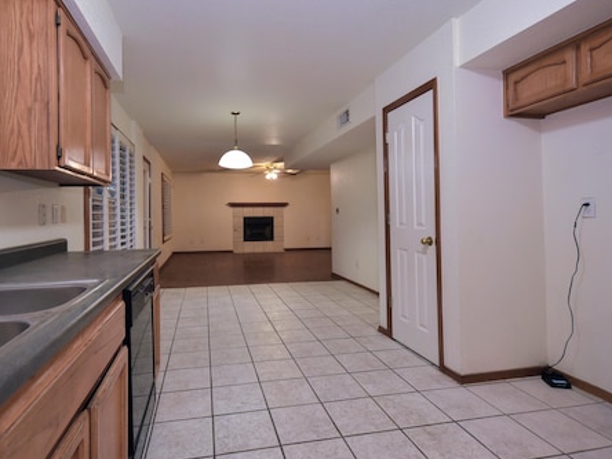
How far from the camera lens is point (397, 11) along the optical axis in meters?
2.25

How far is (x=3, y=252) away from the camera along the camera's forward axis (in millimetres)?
1453

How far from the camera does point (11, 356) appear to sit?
0.59 meters

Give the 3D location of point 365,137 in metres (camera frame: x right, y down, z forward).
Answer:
(0.72, -1.18, 4.49)

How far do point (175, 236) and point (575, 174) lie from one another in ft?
29.7

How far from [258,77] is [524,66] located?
6.60 feet

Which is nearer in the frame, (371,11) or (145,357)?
(145,357)

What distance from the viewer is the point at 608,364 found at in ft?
7.95

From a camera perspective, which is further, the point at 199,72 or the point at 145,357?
the point at 199,72

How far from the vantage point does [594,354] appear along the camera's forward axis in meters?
2.49

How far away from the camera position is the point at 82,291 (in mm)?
1204

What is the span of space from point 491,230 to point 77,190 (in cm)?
304

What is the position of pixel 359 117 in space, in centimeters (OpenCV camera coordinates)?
(55, -124, 389)

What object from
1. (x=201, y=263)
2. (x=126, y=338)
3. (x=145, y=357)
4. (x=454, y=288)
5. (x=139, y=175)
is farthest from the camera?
(x=201, y=263)

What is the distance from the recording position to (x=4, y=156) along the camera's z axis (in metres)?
1.32

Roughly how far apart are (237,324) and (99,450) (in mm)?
2668

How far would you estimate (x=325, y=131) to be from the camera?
485 centimetres

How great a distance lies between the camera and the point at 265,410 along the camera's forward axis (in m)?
2.12

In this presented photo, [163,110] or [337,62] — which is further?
[163,110]

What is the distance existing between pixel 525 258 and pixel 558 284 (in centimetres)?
26

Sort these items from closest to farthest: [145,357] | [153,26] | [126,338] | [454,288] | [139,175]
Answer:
[126,338] → [145,357] → [153,26] → [454,288] → [139,175]

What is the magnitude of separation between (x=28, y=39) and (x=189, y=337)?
2.66 metres

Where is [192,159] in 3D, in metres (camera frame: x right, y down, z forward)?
(-2.52, -1.54, 7.31)
